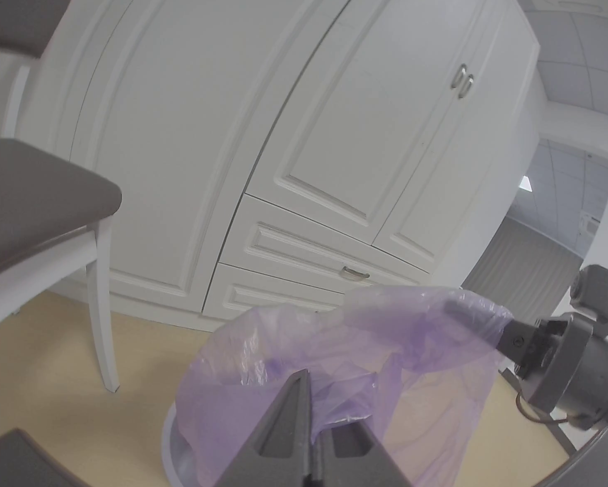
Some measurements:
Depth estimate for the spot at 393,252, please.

0.682m from the camera.

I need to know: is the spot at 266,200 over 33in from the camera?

No

